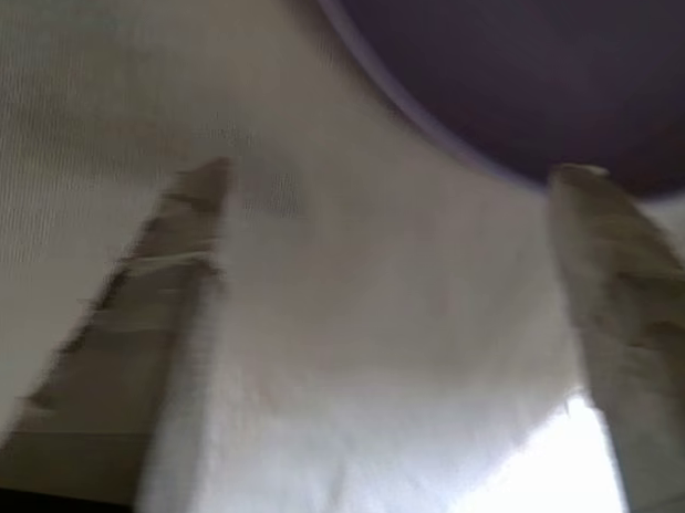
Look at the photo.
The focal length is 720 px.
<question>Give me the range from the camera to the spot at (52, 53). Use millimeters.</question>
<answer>Approximately 160 millimeters.</answer>
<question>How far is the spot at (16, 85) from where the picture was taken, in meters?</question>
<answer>Around 0.160 meters.</answer>
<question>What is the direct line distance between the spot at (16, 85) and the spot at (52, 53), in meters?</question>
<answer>Estimated: 0.011 meters.</answer>
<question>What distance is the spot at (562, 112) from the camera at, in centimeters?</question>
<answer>Close to 20.0 centimeters.</answer>
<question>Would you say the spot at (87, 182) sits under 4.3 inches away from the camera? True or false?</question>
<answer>false</answer>
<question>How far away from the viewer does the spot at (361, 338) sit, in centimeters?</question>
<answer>23.5 centimeters from the camera.</answer>
